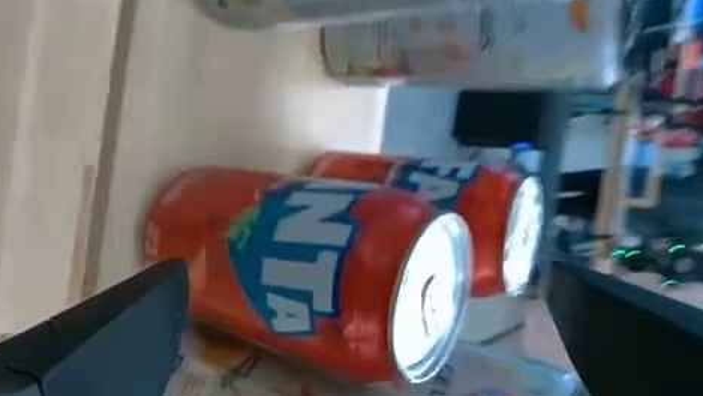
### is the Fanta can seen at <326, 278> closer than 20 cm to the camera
Yep

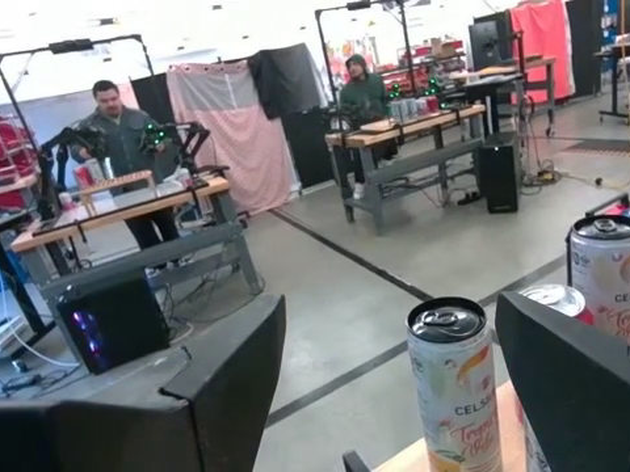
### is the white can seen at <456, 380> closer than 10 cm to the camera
Nope

